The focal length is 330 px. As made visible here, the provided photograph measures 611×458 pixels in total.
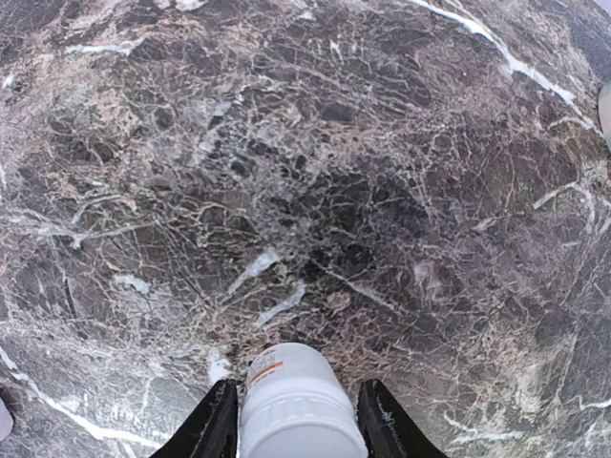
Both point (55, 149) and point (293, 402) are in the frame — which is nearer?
point (293, 402)

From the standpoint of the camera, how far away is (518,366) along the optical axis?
124mm

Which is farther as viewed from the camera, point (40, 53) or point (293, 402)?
point (40, 53)

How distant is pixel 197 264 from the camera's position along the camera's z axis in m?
0.118

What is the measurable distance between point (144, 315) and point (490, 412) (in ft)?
0.528

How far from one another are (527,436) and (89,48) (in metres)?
0.302

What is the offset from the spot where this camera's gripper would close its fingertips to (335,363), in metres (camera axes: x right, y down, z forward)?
(0.015, -0.001, 0.025)

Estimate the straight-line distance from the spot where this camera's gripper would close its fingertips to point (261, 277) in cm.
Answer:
4.5

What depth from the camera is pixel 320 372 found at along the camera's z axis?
0.089 m

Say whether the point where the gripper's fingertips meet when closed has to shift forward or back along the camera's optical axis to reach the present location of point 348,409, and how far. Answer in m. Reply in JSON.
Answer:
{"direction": "back", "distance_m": 0.020}

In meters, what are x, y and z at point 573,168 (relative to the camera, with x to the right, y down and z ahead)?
(0.153, -0.034, 0.135)

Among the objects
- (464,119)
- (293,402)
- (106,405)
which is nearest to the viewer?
(293,402)

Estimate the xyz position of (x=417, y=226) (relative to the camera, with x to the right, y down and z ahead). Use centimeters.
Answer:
(4.8, -0.1, 12.5)

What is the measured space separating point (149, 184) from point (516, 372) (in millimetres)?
186

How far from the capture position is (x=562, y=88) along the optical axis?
0.456 feet

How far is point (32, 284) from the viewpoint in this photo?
0.111 m

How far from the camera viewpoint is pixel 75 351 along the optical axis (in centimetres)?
11.1

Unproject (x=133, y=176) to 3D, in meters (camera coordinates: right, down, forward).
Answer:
(-0.065, -0.021, 0.118)

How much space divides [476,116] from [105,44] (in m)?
0.180

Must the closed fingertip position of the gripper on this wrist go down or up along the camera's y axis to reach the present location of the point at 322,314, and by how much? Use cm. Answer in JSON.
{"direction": "up", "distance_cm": 2.0}

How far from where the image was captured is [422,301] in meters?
0.123

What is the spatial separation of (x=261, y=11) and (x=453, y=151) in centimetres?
10.8

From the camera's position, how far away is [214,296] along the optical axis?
0.385 feet

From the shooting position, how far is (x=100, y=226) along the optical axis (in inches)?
4.56

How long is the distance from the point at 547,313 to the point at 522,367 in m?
0.030

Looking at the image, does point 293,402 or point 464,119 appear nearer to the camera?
point 293,402

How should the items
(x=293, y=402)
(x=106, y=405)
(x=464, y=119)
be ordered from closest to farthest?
(x=293, y=402)
(x=106, y=405)
(x=464, y=119)
